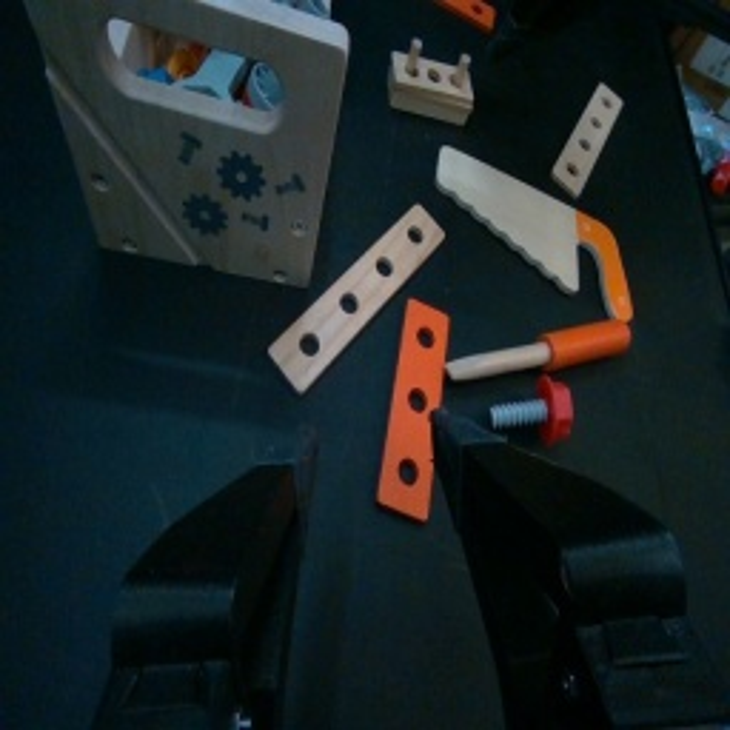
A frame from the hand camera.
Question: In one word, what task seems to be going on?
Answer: Tidying

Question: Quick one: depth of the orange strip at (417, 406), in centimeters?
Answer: ~25.4 cm.

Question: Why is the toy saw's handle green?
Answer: The toy saw's handle is orange, not green.

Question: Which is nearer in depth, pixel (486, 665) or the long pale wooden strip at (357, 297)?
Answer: Pixel (486, 665).

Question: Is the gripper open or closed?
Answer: It's open

